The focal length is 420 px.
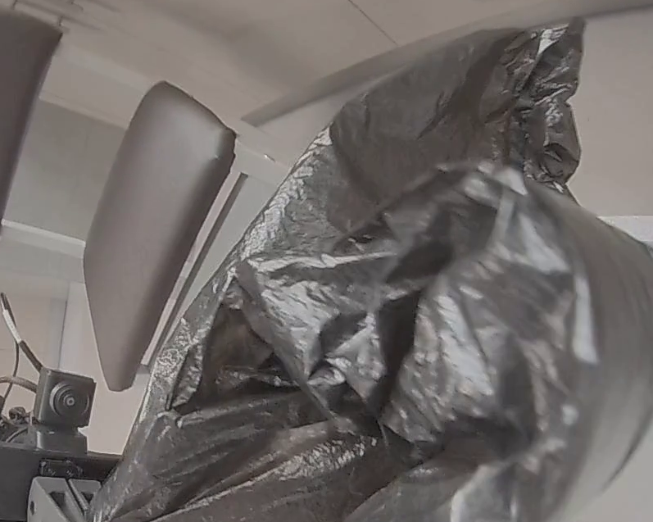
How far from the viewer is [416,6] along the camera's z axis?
2.189 ft

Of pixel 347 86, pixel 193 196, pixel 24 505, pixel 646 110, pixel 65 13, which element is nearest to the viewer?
pixel 24 505

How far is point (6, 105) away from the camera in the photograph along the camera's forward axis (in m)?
0.569

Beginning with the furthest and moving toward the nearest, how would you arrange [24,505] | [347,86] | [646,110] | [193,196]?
[347,86] → [646,110] → [193,196] → [24,505]

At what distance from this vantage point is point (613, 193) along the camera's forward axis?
563 millimetres

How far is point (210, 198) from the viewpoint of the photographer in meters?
0.452

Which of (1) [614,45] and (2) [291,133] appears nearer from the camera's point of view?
(1) [614,45]

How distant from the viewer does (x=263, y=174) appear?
49.1cm

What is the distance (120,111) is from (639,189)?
117.6 cm

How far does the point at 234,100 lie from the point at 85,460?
3.211 ft

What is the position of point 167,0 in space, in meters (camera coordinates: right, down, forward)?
(-0.272, -0.473, 0.691)

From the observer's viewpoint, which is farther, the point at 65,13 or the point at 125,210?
the point at 65,13

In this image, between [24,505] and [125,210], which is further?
[125,210]

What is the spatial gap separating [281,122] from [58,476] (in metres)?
1.102

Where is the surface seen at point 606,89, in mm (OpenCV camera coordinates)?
(437, -288, 600)

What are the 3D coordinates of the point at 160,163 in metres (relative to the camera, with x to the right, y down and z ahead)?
(-0.208, -0.129, 0.524)

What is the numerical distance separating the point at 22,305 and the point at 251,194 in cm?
232.1

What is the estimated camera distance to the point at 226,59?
861mm

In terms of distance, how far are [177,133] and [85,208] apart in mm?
744

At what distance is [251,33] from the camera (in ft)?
2.551

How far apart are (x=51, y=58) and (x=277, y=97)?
0.523m

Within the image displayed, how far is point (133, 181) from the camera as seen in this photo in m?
0.587

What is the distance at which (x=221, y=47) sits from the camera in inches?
32.46
